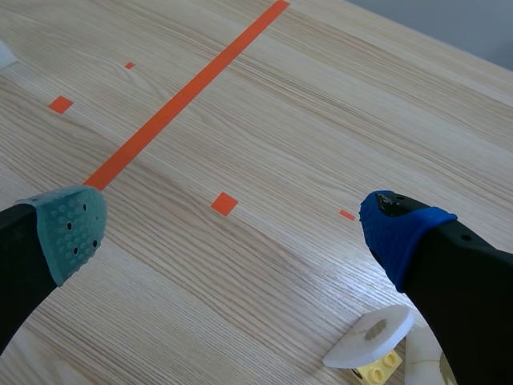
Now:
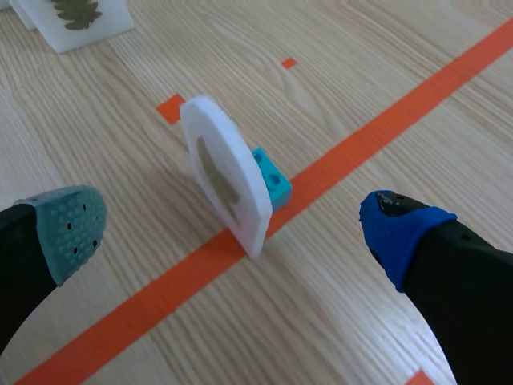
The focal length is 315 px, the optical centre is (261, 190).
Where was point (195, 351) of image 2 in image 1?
[106, 217]
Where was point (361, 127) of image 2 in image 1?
[178, 92]
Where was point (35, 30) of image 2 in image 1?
out of view
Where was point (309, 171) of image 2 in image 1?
[151, 120]
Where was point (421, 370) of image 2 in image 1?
[222, 192]
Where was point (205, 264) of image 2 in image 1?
[102, 177]
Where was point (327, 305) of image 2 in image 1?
[172, 179]
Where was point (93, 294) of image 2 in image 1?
hidden
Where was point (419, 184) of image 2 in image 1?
[213, 113]
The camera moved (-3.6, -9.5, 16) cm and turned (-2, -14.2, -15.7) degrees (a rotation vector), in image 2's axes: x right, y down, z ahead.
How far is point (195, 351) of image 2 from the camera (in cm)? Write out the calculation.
Match in image 1: (106, 217)
Lens distortion: small
Without the rotation = (106, 217) rotated by (2, 14.2, 15.7) degrees = (193, 175)
Disparity in y = 175 - 351 = -176 px
Pixels from centre = 175 - 190 = -15 px
Depth = (focal length * move down - pixels from centre * move ahead) / disparity = (315 * (-9.5) - (-15) * 16) / (-176) = (-2992.5 - (-240)) / (-176) = -2752.5 / (-176) = 15.6 cm
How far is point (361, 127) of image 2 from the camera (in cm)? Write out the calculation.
Match in image 1: (178, 92)
Lens distortion: small
Without the rotation = (178, 92) rotated by (2, 14.2, 15.7) degrees = (287, 74)
Disparity in x = 287 - 361 = -74 px
Pixels from centre = 287 - 261 = 26 px
Depth = (focal length * move right - pixels from centre * move ahead) / disparity = (315 * (-3.6) - 26 * 16) / (-74) = (-1134 - 416) / (-74) = -1550 / (-74) = 20.9 cm
